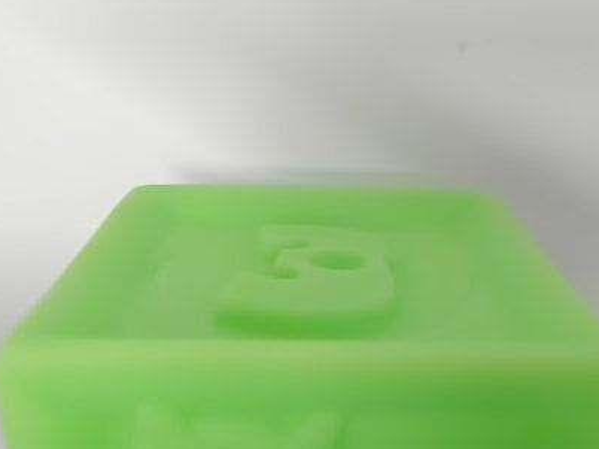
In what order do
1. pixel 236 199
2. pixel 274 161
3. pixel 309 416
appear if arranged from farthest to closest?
pixel 274 161
pixel 236 199
pixel 309 416

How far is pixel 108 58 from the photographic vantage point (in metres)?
0.123

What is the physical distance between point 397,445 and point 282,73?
0.228 feet

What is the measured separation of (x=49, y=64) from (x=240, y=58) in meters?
0.031

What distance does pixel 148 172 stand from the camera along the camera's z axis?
5.03 inches

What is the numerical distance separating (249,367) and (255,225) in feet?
0.110

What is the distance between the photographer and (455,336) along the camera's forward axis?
72 mm

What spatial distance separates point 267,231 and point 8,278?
6.0 cm

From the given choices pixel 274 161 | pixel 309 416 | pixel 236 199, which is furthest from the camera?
pixel 274 161

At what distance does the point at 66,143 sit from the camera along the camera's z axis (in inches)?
5.00

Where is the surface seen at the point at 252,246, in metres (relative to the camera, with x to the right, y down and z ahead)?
(-0.006, 0.003, 0.093)

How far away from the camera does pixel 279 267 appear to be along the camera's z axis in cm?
8.6

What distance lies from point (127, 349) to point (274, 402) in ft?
0.046

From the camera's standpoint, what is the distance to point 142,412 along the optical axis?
6.9cm

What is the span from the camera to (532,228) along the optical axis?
12.7cm

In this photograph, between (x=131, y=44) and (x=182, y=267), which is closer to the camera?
(x=182, y=267)

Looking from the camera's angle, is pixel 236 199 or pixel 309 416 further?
pixel 236 199

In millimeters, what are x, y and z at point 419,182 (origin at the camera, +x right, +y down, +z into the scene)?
(20, -7, 126)

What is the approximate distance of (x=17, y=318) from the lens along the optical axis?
13.6cm

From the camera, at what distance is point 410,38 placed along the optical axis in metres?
0.120

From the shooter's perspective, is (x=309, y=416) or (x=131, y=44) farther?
(x=131, y=44)

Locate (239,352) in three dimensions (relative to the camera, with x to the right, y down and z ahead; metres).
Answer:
(-0.005, 0.012, 0.069)
